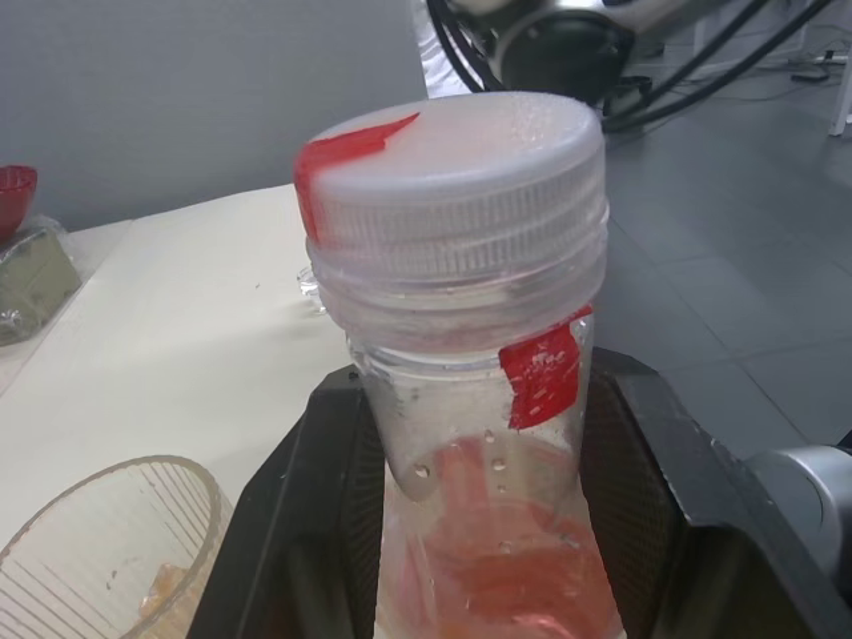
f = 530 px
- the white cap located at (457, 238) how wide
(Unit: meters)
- 0.034m.
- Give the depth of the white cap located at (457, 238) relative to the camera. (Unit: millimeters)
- 53mm.
